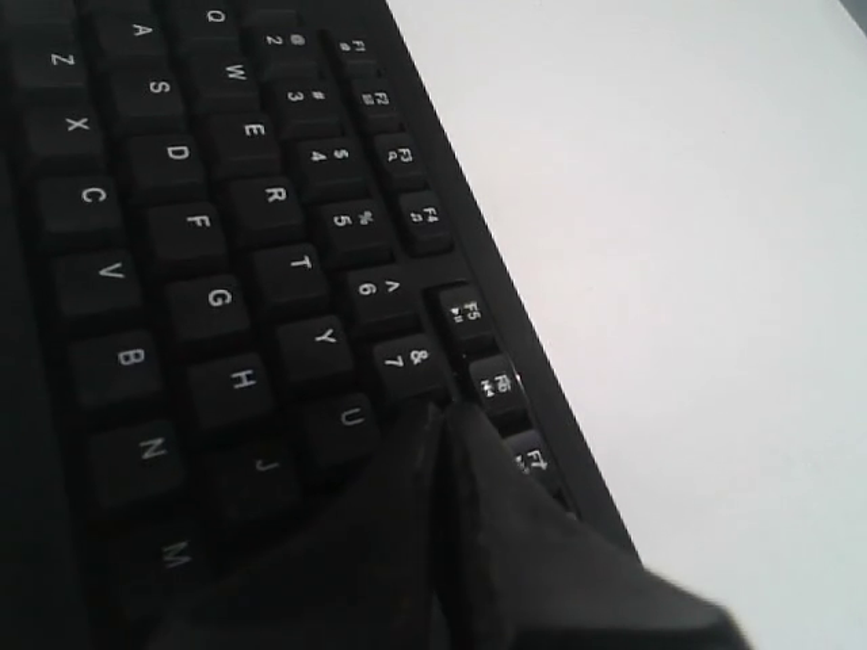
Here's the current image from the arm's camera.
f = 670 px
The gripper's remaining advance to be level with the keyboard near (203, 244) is 4 cm.
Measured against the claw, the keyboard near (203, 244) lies left.
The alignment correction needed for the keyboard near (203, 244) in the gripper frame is 5 cm left and 3 cm up.
